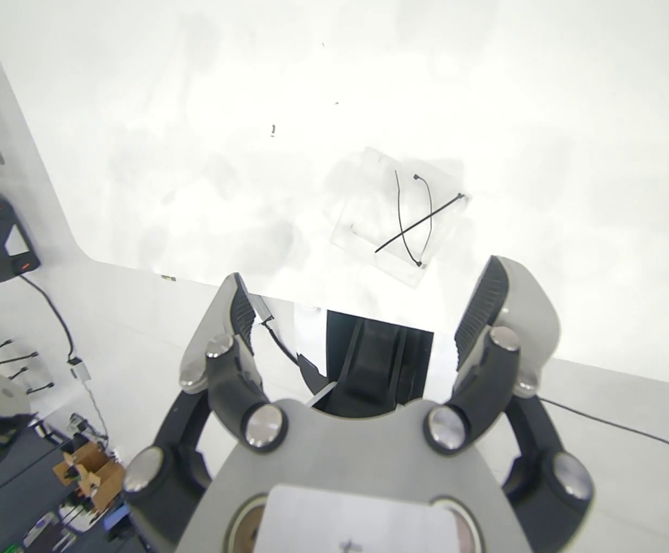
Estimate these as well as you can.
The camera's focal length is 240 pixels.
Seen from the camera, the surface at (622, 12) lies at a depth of 11.8 centimetres.
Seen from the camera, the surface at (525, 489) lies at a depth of 6.2 centimetres.
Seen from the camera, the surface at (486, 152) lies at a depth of 18.2 centimetres.
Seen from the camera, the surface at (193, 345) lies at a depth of 9.5 centimetres.
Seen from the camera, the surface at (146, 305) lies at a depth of 187.8 centimetres.
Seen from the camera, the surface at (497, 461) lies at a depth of 115.6 centimetres.
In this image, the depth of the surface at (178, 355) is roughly 197.9 centimetres.
